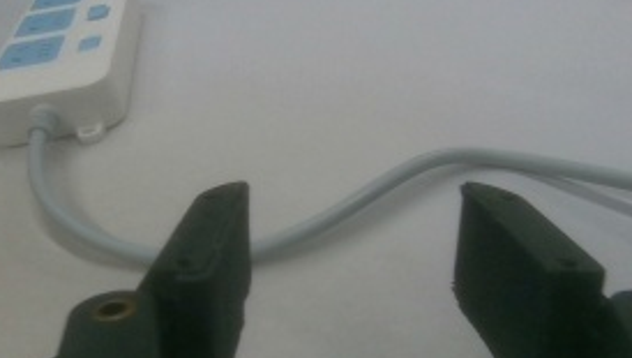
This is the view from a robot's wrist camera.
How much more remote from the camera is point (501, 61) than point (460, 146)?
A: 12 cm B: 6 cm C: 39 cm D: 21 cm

B

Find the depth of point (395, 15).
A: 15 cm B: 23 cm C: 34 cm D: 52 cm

C

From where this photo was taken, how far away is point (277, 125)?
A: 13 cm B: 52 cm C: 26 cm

C

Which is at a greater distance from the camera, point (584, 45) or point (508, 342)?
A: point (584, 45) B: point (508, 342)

A

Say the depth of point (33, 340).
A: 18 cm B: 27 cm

A

